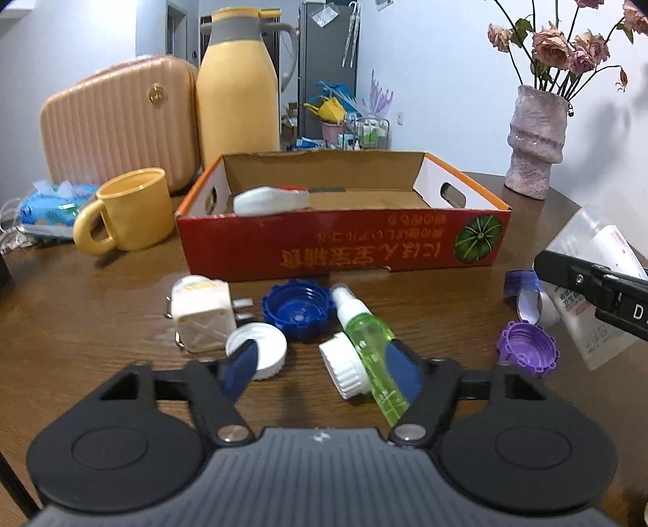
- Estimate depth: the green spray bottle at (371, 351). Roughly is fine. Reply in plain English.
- Looks like 0.18 meters.
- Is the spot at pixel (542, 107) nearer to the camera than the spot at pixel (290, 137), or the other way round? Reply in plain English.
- The spot at pixel (542, 107), by the look of it.
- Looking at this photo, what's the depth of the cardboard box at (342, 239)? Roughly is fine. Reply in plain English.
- 0.26 meters or so.
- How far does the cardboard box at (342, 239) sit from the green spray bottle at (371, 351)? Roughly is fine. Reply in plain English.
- About 0.11 meters.
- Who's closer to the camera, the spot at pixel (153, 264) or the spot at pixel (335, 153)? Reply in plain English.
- The closer one is the spot at pixel (153, 264).
